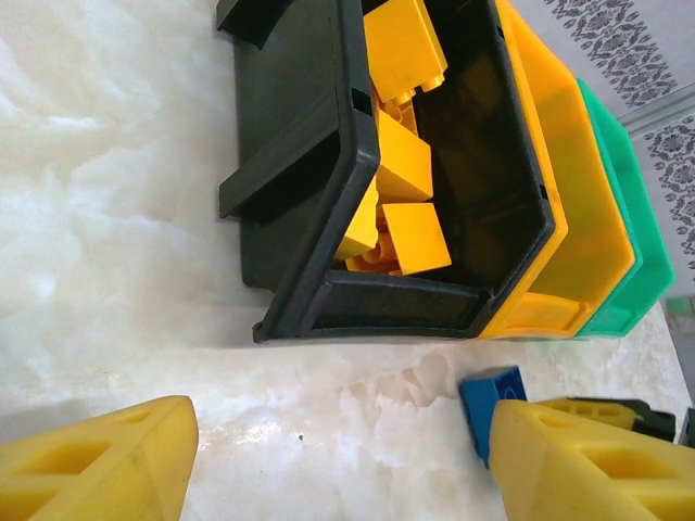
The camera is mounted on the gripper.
Looking at the point at (193, 106) and the black bin at (348, 163), the camera sits closer to the black bin at (348, 163).
Relative to the camera, the point at (611, 396) sits at a depth of 15in.
Of the point at (240, 33) and the point at (265, 441), the one farther from the camera is the point at (240, 33).
The z-distance from the camera to the point at (236, 214) is 6in.
